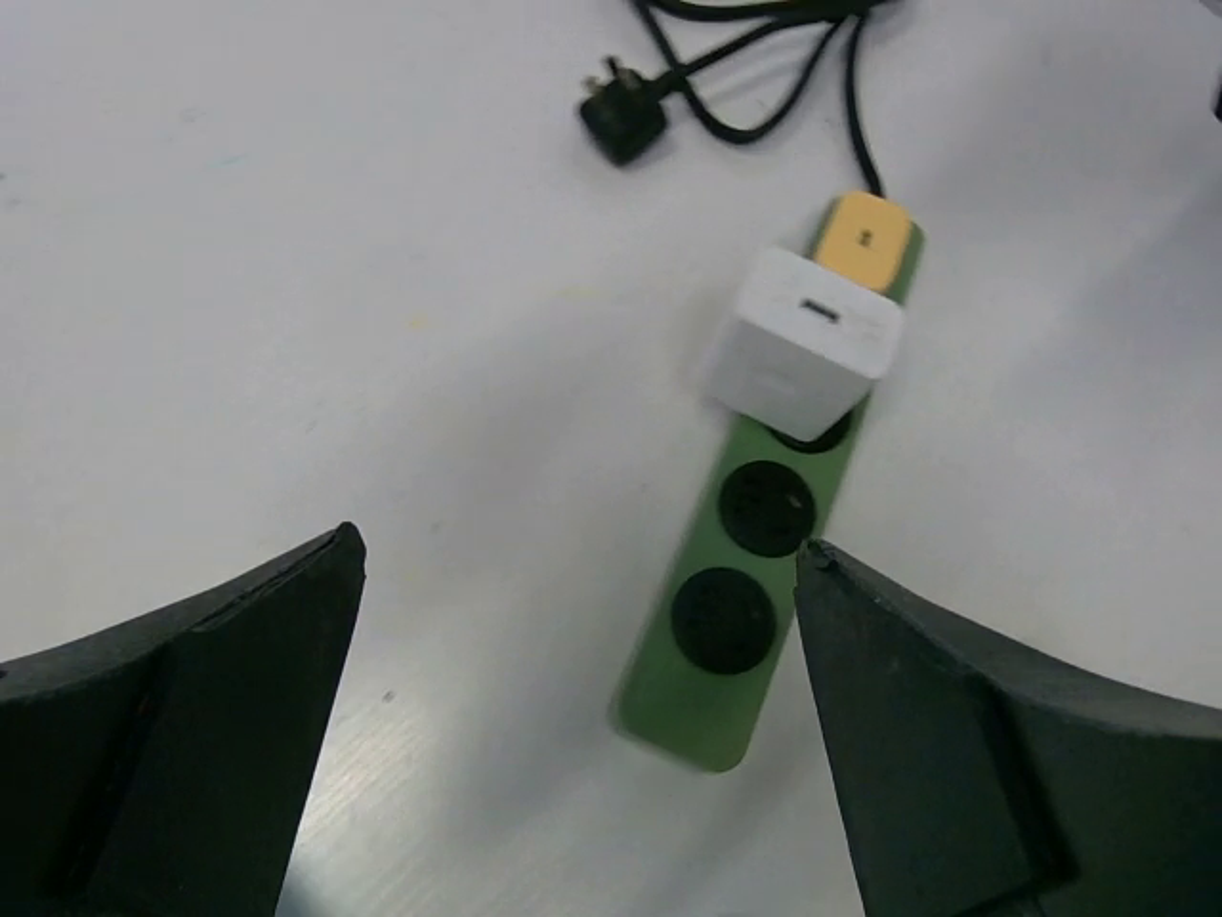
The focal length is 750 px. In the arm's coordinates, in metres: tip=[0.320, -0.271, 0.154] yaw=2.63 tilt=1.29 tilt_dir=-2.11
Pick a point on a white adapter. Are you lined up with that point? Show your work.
White adapter: at (808, 342)
Spot straight below the gripper: (553, 659)
Error right in the picture ≈ 0.072 m
Error up in the picture ≈ 0.084 m
Picture right, in the arm's axes = (cos(yaw), sin(yaw)) = (cos(2.63), sin(2.63)) = (-0.872, 0.490)
Picture up, in the arm's axes = (-sin(yaw), cos(yaw)) = (-0.490, -0.872)
Move = error right × picture right + error up × picture up = 0.072 × (-0.872, 0.490) + 0.084 × (-0.490, -0.872) = (-0.104, -0.038) m
Goal = tip + move = (0.320, -0.271) + (-0.104, -0.038) = (0.216, -0.309) m
Distance to move = √((-0.104)² + (-0.038)²) = 0.111 m
Lined up (within 0.02 m)? 0.111 ≥ 0.02, so no
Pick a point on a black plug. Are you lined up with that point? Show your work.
Black plug: at (621, 113)
Spot straight below the gripper: (553, 659)
Error right in the picture ≈ 0.020 m
Error up in the picture ≈ 0.238 m
Picture right, in the arm's axes = (cos(yaw), sin(yaw)) = (cos(2.63), sin(2.63)) = (-0.872, 0.490)
Picture up, in the arm's axes = (-sin(yaw), cos(yaw)) = (-0.490, -0.872)
Move = error right × picture right + error up × picture up = 0.020 × (-0.872, 0.490) + 0.238 × (-0.490, -0.872) = (-0.134, -0.198) m
Goal = tip + move = (0.320, -0.271) + (-0.134, -0.198) = (0.186, -0.469) m
Distance to move = √((-0.134)² + (-0.198)²) = 0.239 m
Lined up (within 0.02 m)? 0.239 ≥ 0.02, so no
